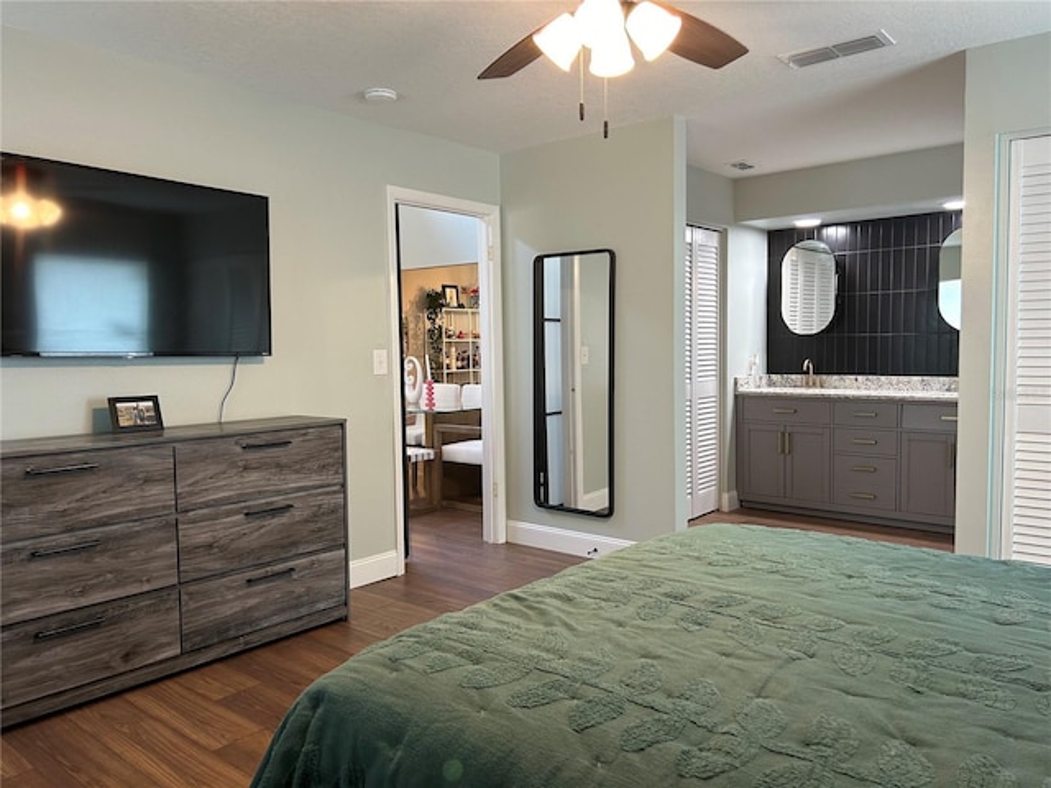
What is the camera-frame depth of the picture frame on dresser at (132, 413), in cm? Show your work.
Edge pixels: (109, 415), (161, 412)
Physical size parallel to the image plane ≈ 20.8 cm
Apparent size = √((161 − 109)² + (415 − 412)²) = 52 px
Focal length ≈ 760 px
Depth = focal length × physical size / apparent size = 760 × 20.8 / 52 = 304.0 cm
